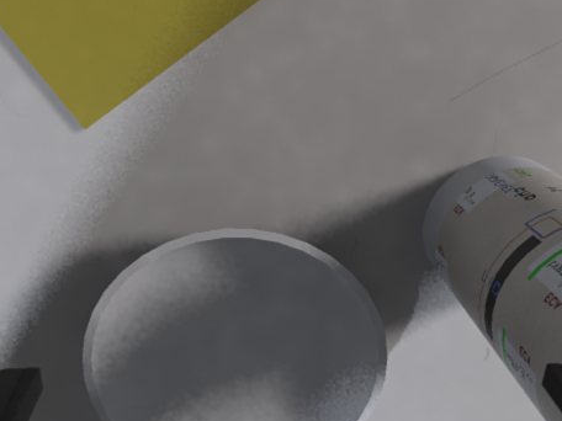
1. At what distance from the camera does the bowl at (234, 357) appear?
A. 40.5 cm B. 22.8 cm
B
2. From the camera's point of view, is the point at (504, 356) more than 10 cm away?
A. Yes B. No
A
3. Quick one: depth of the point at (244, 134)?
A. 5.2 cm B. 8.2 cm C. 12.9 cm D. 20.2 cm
D
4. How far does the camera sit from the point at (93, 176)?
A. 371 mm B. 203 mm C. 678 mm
B
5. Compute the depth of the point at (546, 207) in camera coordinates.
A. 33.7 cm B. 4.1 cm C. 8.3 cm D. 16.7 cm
D
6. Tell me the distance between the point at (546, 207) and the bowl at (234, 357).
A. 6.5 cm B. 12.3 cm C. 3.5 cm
B
